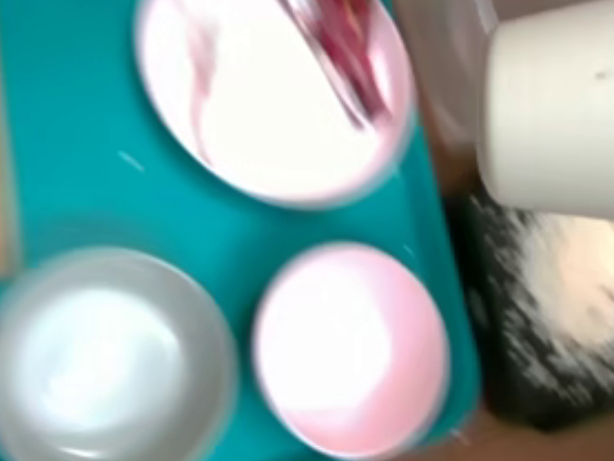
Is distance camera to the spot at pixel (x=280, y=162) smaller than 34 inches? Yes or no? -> yes
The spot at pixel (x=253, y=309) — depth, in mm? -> 436 millimeters
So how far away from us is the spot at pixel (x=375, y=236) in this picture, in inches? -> 19.1 inches
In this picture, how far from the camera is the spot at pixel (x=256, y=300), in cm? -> 43.8 centimeters
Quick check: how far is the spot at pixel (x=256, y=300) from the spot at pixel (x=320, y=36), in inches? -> 7.3 inches
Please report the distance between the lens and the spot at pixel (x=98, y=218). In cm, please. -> 41.1 centimeters
